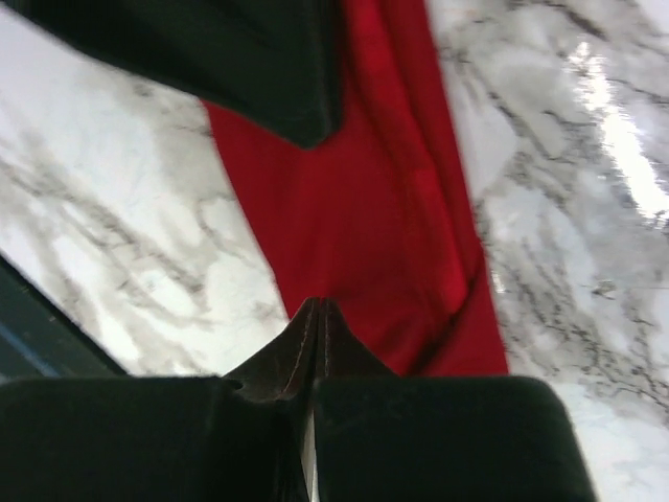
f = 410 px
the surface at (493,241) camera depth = 15 centimetres
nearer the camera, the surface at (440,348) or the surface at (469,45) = The surface at (469,45)
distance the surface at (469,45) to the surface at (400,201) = 5 centimetres
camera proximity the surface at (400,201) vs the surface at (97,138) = The surface at (400,201)
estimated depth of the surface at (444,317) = 16 centimetres
